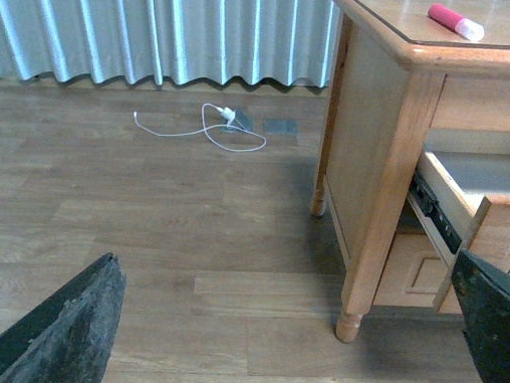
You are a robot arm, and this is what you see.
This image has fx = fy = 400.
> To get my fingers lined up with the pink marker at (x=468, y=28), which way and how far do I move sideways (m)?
Right by 0.227 m
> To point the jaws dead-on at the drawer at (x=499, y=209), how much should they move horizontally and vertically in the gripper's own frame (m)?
Right by 0.210 m, then down by 0.119 m
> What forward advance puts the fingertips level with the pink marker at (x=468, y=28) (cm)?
36.7 cm
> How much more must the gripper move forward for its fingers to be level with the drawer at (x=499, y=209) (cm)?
20.8 cm
